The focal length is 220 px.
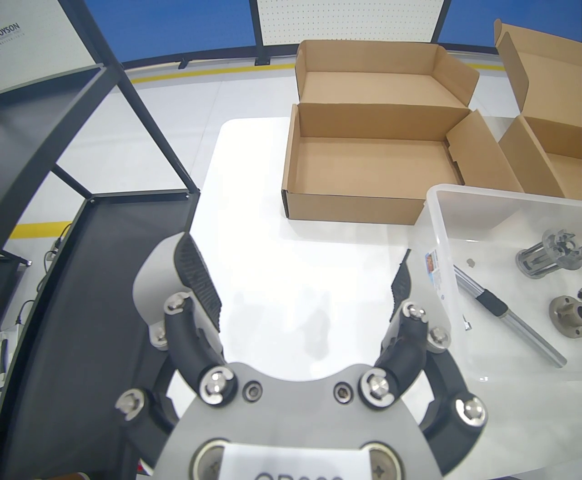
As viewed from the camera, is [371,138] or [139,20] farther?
[139,20]

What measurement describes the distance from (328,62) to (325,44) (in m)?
0.04

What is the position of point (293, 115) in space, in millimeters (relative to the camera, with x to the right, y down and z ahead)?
(5, -214, 364)

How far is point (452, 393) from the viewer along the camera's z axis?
0.07m

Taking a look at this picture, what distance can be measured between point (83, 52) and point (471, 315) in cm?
282.4

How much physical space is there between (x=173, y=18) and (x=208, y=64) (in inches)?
15.61

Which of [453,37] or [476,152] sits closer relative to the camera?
[476,152]

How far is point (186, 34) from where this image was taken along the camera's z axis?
1.59 meters

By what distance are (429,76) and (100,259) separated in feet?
3.04

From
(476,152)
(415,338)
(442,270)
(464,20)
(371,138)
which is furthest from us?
(464,20)

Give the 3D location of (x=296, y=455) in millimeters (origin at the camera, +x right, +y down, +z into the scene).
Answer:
(1, 51, 49)

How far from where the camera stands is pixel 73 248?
1.835 feet

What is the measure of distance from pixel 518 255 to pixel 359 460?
40.7 centimetres

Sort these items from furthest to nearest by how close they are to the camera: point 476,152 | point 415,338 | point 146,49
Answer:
point 146,49, point 476,152, point 415,338

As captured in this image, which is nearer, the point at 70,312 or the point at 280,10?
the point at 70,312

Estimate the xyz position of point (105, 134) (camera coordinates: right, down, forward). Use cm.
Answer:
(-150.0, -86.5, 166.3)

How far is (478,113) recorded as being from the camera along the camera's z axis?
0.34 m

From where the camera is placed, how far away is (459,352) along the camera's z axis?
0.567ft

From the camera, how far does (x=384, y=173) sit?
0.39 m

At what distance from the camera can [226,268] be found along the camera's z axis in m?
0.32

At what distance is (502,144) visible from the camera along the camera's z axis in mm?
383

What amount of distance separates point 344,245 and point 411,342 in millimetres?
252

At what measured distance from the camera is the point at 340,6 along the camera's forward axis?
138.6cm
